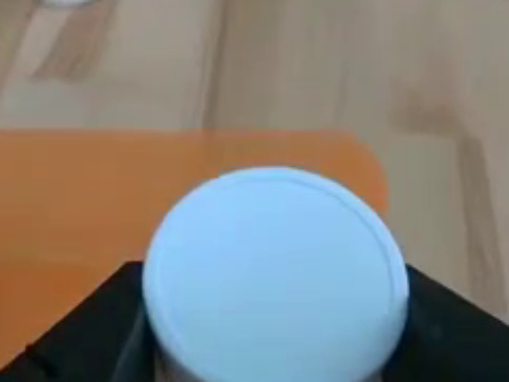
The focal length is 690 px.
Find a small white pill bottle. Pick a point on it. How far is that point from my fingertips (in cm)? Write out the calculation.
Where the fingertips would meet: at (279, 303), depth ≈ 10.9 cm
Small white pill bottle: at (272, 268), depth ≈ 9.1 cm
Forward = object depth - fingertip depth = 9.1 - 10.9 = -1.8 cm
Right of the fingertips ≈ -0.3 cm
Down from the fingertips ≈ -0.8 cm
Distance = sqrt(forward^2 + right^2 + down^2) = sqrt((-1.8)^2 + (-0.3)^2 + (-0.8)^2) = 2.0 cm
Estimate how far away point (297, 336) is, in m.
0.09
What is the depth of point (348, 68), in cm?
32.9
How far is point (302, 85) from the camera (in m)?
0.32
